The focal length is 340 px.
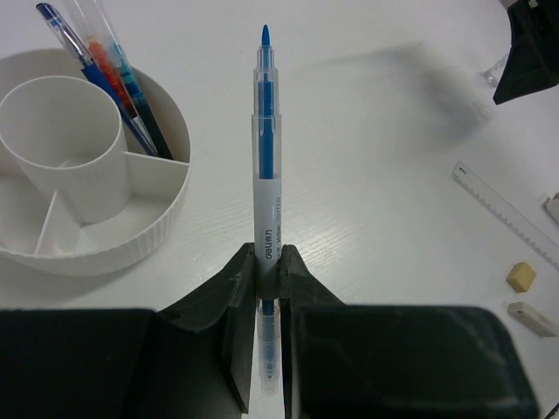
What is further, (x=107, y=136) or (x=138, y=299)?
(x=138, y=299)

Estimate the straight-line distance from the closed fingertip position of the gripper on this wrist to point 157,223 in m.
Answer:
0.096

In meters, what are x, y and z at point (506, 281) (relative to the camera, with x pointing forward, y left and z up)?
(0.407, -0.270, -0.081)

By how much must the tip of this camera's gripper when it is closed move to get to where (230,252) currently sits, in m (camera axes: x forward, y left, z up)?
(0.164, 0.042, -0.019)

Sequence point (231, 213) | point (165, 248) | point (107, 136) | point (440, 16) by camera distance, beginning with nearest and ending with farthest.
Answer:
point (107, 136) < point (165, 248) < point (231, 213) < point (440, 16)

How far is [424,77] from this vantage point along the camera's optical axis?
0.493 metres

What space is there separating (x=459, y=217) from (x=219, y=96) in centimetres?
32.0

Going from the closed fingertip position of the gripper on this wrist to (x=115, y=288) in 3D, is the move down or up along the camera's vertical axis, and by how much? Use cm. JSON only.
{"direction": "down", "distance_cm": 4.4}

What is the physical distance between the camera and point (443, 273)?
381mm

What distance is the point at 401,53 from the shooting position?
496mm

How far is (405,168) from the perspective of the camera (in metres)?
0.419

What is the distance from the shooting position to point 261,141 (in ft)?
0.390

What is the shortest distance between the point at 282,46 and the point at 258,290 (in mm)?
380

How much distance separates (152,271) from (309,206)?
0.165 m

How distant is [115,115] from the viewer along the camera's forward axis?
0.669 ft

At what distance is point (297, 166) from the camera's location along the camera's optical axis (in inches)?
14.57

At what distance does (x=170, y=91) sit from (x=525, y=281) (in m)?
0.460

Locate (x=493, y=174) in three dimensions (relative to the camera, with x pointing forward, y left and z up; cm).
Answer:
(46.7, -29.1, 5.5)

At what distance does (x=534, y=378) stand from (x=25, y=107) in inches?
20.48

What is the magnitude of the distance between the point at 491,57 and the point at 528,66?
21.7 cm

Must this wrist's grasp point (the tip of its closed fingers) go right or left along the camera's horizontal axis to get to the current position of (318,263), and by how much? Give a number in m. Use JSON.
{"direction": "right", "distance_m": 0.042}

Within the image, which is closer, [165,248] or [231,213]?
[165,248]

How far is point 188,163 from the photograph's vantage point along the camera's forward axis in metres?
0.230

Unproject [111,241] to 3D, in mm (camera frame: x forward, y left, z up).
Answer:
(265, 133, -21)

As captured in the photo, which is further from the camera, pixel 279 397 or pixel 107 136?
pixel 279 397

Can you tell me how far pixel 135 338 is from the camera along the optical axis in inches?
1.47

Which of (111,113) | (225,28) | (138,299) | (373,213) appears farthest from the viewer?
(225,28)
